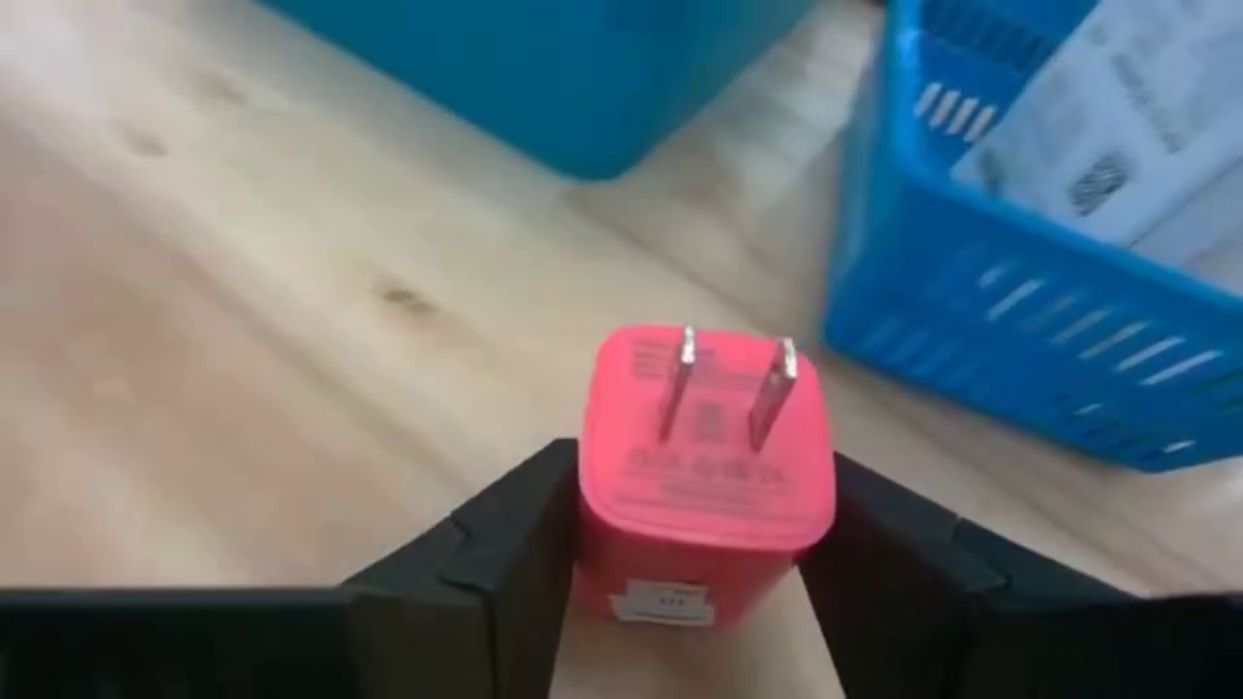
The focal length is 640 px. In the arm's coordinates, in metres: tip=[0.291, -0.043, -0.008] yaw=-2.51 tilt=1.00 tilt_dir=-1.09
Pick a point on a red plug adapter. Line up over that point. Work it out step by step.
Red plug adapter: at (705, 449)
Where the gripper would land: (685, 463)
Gap right in the picture ≈ -0.006 m (as if seen from straight overhead; perspective puts the point's pixel right of the landing spot)
Gap up in the picture ≈ -0.009 m (as if seen from straight overhead; perspective puts the point's pixel above the landing spot)
Picture right, in the arm's axes = (cos(yaw), sin(yaw)) = (cos(-2.51), sin(-2.51)) = (-0.807, -0.590)
Picture up, in the arm's axes = (-sin(yaw), cos(yaw)) = (0.590, -0.807)
Move = gap right × picture right + gap up × picture up = -0.006 × (-0.807, -0.590) + (-0.009) × (0.590, -0.807) = (0.000, 0.011) m
Goal = tip + move = (0.291, -0.043) + (0.000, 0.011) = (0.291, -0.032) m
Distance to move = √(0.000² + 0.011²) = 0.011 m
Lined up before the move (within 0.02 m)? 0.011 < 0.02, so yes
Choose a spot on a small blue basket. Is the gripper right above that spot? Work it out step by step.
Small blue basket: at (1012, 313)
Where the gripper would land: (685, 463)
Gap right in the picture ≈ 0.064 m
Gap up in the picture ≈ 0.031 m
Picture right, in the arm's axes = (cos(yaw), sin(yaw)) = (cos(-2.51), sin(-2.51)) = (-0.807, -0.590)
Picture up, in the arm's axes = (-sin(yaw), cos(yaw)) = (0.590, -0.807)
Move = gap right × picture right + gap up × picture up = 0.064 × (-0.807, -0.590) + 0.031 × (0.590, -0.807) = (-0.033, -0.063) m
Goal = tip + move = (0.291, -0.043) + (-0.033, -0.063) = (0.258, -0.106) m
Distance to move = √((-0.033)² + (-0.063)²) = 0.071 m
Lined up (within 0.02 m)? 0.071 ≥ 0.02, so no
